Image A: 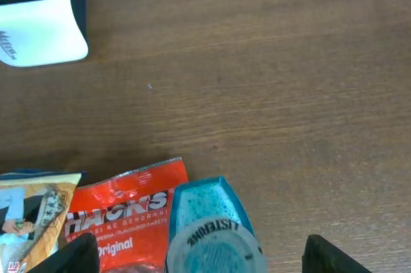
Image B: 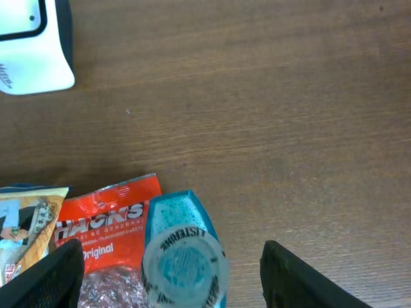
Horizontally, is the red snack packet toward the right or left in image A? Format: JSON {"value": "left"}
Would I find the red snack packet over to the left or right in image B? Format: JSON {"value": "left"}
